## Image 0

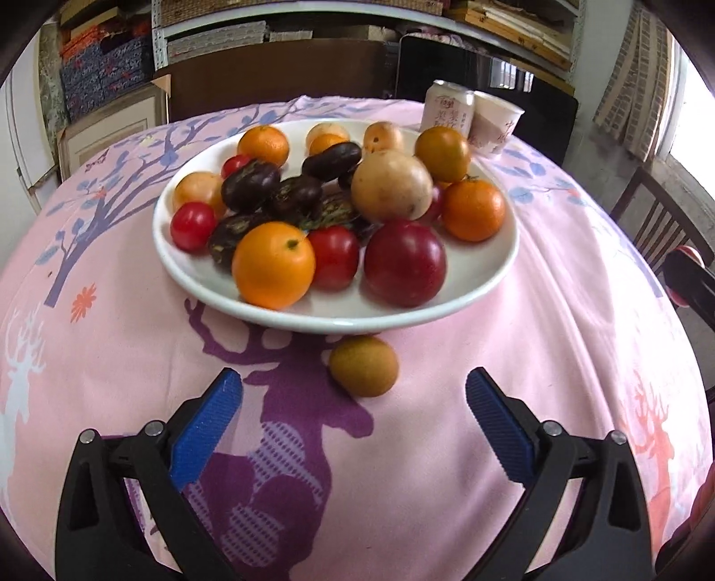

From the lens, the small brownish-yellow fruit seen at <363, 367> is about 10 cm away.
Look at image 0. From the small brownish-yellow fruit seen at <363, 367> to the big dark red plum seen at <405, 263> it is 5 cm.
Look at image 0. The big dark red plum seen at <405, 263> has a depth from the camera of 12 cm.
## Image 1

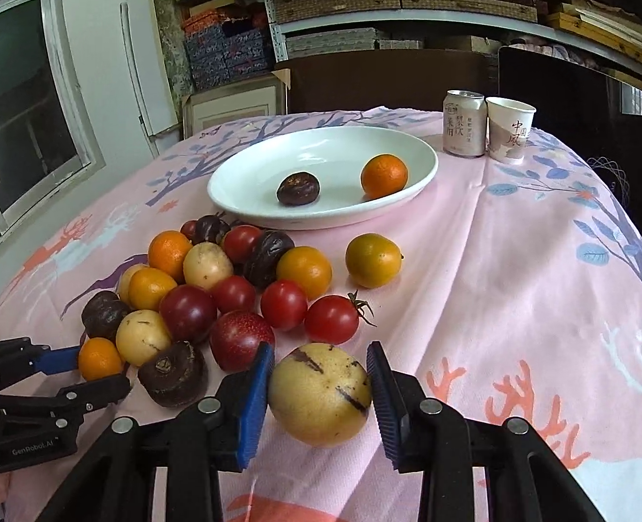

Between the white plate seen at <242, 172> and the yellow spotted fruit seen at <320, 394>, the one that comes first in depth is the yellow spotted fruit.
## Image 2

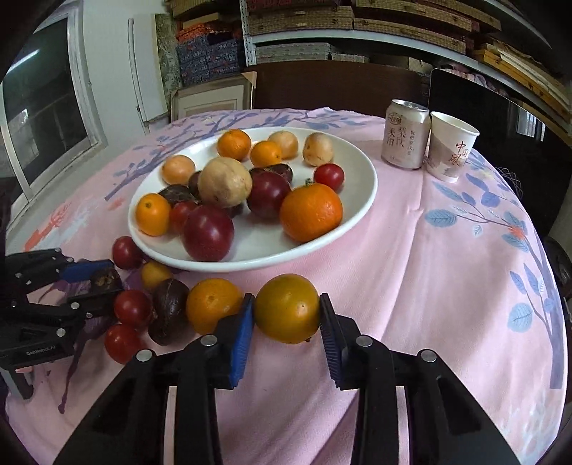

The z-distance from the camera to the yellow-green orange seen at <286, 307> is 10 cm.
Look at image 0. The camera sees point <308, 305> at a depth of 13 cm.
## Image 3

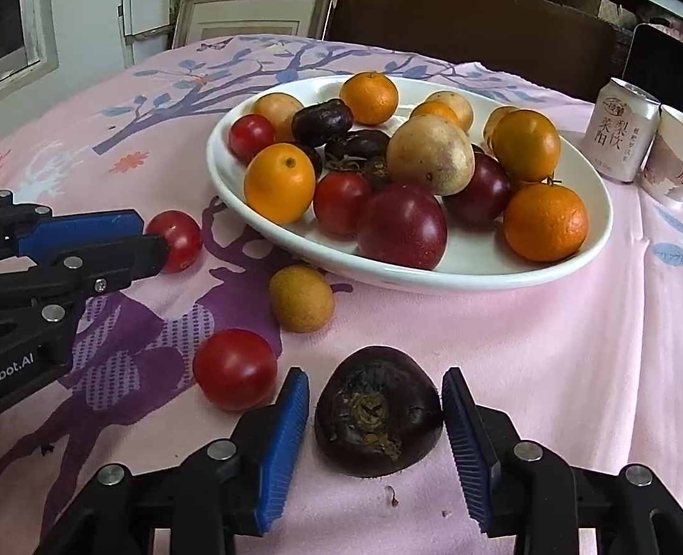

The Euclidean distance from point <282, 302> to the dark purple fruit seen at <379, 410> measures 6 cm.
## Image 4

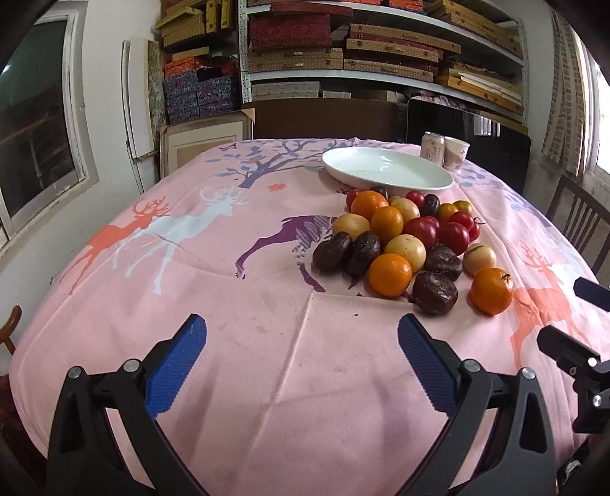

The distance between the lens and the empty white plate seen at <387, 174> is 44 cm.
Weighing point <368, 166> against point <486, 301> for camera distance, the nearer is point <486, 301>.
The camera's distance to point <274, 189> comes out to 38 cm.
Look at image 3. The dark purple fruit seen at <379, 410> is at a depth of 11 cm.
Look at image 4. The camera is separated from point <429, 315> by 17 cm.
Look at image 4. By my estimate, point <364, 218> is 25 cm from the camera.
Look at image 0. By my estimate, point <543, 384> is 12 cm from the camera.
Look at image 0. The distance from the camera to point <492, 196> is 15 cm.
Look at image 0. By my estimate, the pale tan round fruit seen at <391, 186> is 12 cm from the camera.
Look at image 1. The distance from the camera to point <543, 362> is 13 cm.
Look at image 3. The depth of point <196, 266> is 19 cm.
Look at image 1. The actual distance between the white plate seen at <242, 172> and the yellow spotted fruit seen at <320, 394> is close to 33 cm.
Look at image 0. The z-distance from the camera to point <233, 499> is 8 cm.
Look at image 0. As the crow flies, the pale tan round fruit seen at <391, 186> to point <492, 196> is 8 cm.
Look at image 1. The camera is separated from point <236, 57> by 123 cm.
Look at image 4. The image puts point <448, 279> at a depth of 18 cm.
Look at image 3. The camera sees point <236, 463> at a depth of 8 cm.
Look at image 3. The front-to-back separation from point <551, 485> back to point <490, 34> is 80 cm.
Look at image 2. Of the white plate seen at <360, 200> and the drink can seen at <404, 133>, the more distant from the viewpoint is the drink can.
